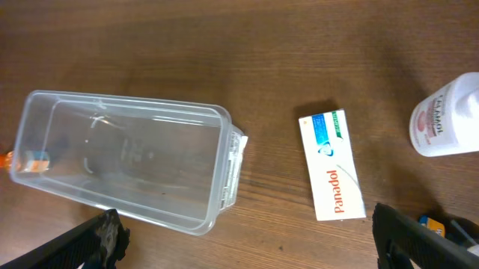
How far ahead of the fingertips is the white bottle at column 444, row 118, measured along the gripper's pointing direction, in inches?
4.5 inches
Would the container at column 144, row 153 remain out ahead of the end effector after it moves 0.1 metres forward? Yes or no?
yes
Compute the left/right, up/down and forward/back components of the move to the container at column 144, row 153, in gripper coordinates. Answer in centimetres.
left by 15.3 centimetres, down by 12.1 centimetres, forward by 27.1 centimetres
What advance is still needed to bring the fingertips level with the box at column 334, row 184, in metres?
0.153 metres
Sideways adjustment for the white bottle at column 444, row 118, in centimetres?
right by 16.9 centimetres
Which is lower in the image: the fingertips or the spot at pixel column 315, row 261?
the spot at pixel column 315, row 261
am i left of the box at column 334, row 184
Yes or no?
yes
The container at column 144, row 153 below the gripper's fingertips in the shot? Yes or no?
no
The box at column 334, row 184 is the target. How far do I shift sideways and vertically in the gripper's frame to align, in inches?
right by 4.3 inches, down by 3.7 inches
